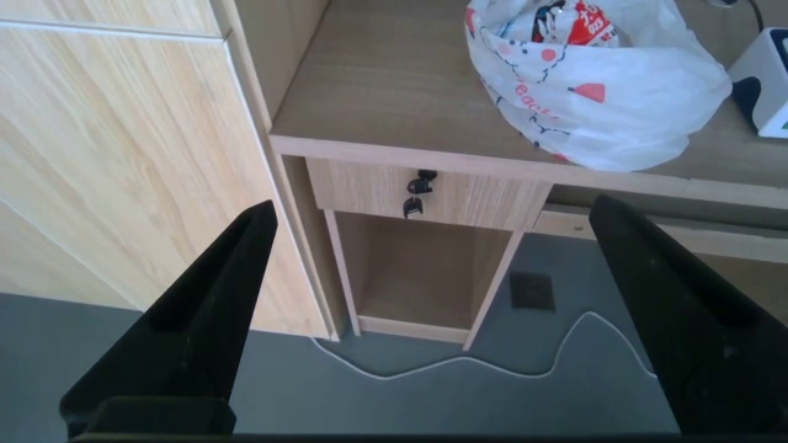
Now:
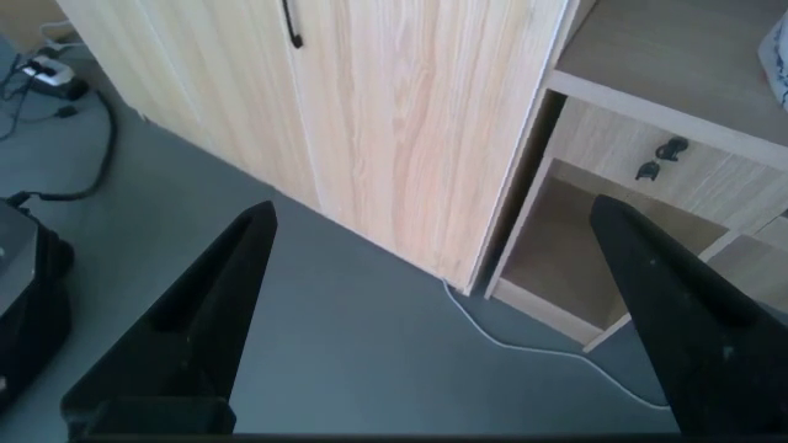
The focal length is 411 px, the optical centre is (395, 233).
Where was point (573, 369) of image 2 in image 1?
[460, 373]
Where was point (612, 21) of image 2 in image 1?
[331, 54]
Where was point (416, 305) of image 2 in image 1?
[288, 373]
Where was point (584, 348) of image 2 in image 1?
[463, 348]
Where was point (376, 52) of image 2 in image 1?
[75, 157]
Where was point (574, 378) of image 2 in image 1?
[464, 382]
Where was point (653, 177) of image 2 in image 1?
[419, 210]
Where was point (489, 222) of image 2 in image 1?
[308, 281]
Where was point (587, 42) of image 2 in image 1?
[305, 88]
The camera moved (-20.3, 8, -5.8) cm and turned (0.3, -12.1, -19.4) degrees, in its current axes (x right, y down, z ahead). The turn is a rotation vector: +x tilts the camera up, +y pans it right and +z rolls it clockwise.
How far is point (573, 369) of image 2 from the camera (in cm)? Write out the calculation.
Match in image 1: (460, 373)
Lens distortion: small
With the camera's turn undone = (460, 373) rotated by (-0.3, 12.1, 19.4) degrees = (497, 411)
Disparity in x = 497 − 573 = -76 px
Pixels from centre = 497 − 395 = 102 px
Depth = (focal length × move right − pixels from centre × move ahead) ÷ disparity = (411 × (-20.3) − 102 × (-5.8)) ÷ (-76) = (-8343.3 − (-591.6)) ÷ (-76) = -7751.7 ÷ (-76) = 102.0 cm
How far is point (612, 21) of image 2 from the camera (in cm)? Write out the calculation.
Match in image 1: (331, 54)
Lens distortion: small
With the camera's turn undone = (331, 54) rotated by (-0.3, 12.1, 19.4) degrees = (480, 59)
Disparity in x = 480 − 612 = -132 px
Pixels from centre = 480 − 395 = 85 px
Depth = (focal length × move right − pixels from centre × move ahead) ÷ disparity = (411 × (-20.3) − 85 × (-5.8)) ÷ (-132) = (-8343.3 − (-493)) ÷ (-132) = -7850.3 ÷ (-132) = 59.5 cm
